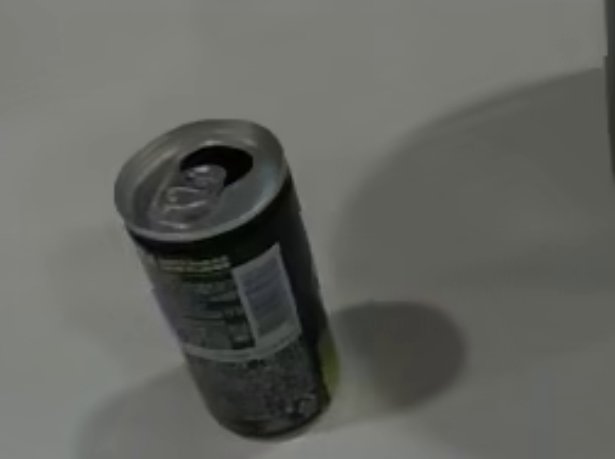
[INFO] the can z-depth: 28.1 centimeters
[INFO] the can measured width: 5.1 centimeters
